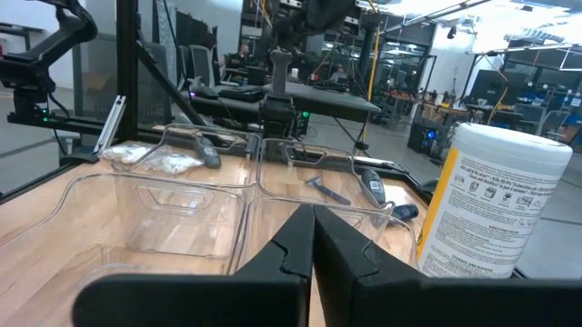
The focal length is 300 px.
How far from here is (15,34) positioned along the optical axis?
4246mm

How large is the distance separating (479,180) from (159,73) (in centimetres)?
66.0

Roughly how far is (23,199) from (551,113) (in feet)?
21.200

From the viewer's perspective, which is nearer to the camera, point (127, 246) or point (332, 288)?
point (332, 288)

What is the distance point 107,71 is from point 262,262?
1.787 meters

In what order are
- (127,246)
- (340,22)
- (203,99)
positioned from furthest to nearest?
(203,99) → (340,22) → (127,246)

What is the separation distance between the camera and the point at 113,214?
420 millimetres

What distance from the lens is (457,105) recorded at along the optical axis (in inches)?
193.46

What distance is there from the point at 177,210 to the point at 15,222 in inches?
8.89

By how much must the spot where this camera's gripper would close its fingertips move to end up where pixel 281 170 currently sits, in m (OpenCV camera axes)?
(-0.029, -0.004, 0.605)

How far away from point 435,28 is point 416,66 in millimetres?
692

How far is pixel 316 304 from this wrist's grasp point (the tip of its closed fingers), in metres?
0.257

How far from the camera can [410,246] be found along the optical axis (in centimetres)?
47.8

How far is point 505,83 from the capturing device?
4414 mm

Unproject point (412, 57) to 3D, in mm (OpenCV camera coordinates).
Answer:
(2163, -1874, 5142)

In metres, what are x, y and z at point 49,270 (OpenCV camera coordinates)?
(-0.251, 0.111, 0.307)

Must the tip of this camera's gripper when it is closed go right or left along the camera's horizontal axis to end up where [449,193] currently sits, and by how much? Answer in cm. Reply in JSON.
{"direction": "right", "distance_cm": 17.5}

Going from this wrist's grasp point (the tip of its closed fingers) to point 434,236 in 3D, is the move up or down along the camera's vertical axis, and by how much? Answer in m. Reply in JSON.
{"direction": "down", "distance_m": 0.069}

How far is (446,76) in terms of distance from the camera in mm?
5155

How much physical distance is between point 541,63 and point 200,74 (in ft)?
17.803

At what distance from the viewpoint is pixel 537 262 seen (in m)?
2.391

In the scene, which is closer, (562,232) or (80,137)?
(80,137)

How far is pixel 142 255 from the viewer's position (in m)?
0.351

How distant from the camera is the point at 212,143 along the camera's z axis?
746 mm

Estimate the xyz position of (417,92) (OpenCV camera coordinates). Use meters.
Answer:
(2.299, -1.291, 5.241)

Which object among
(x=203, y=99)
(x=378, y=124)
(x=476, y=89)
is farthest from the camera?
(x=378, y=124)
